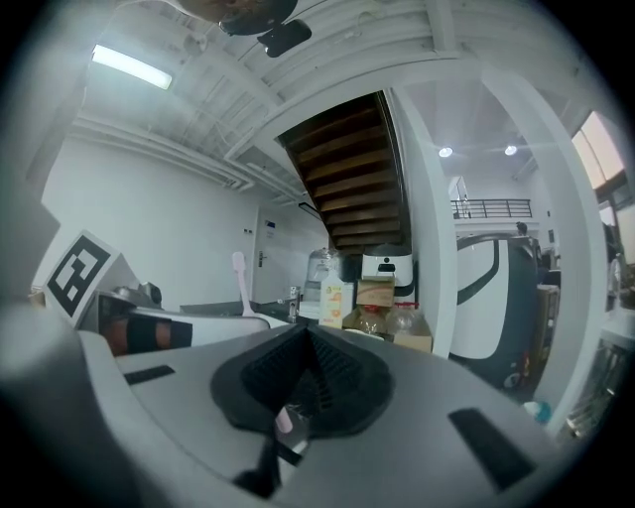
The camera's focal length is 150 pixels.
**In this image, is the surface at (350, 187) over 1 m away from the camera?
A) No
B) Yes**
B) Yes

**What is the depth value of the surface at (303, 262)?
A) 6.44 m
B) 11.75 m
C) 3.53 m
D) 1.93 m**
C) 3.53 m

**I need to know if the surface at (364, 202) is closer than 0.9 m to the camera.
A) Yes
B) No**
B) No

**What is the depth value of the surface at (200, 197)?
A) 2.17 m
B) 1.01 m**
A) 2.17 m

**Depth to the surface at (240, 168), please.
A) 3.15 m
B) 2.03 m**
B) 2.03 m

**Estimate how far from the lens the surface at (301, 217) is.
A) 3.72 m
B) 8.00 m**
A) 3.72 m

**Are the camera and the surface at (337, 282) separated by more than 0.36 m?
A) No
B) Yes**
B) Yes

